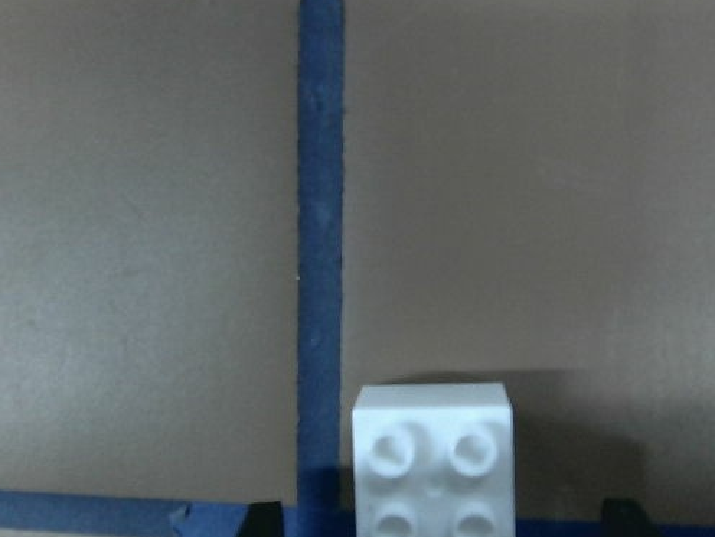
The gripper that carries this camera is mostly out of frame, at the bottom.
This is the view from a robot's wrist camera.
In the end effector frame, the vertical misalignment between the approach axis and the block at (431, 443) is three centimetres up.
